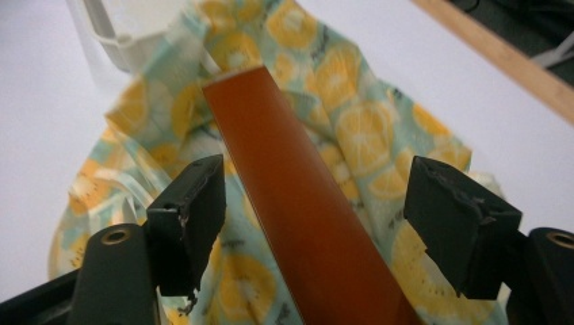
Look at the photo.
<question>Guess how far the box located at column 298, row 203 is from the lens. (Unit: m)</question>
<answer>Roughly 0.160 m.</answer>
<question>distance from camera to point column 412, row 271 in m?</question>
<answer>Roughly 0.140 m.</answer>
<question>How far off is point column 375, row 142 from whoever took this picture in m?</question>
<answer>Roughly 0.177 m.</answer>
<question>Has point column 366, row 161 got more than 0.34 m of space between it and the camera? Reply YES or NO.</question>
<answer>NO.</answer>
